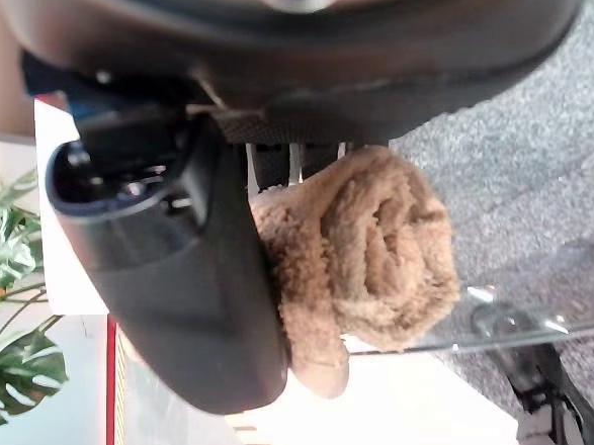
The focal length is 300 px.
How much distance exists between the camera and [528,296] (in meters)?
0.421

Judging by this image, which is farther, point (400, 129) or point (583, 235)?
point (583, 235)

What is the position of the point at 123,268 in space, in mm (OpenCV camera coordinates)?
(-33, 9, 58)

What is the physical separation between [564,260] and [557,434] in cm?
20.2

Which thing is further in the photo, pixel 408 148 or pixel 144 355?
pixel 408 148

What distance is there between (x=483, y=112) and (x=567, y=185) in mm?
146

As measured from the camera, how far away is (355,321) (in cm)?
7.5

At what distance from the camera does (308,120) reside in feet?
0.216

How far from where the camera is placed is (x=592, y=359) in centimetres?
37.4

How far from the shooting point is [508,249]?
0.437 m

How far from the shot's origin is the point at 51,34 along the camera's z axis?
0.146 ft

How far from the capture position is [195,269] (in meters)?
0.061

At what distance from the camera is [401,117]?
0.214 feet

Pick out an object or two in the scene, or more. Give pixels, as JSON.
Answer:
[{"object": "cloth", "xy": [370, 250]}, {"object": "palm", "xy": [183, 278]}]

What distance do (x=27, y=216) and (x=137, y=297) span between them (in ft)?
3.804

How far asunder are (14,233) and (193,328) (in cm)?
116.6

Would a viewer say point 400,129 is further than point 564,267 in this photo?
No

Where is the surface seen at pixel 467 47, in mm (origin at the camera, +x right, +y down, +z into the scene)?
(26, -27, 49)
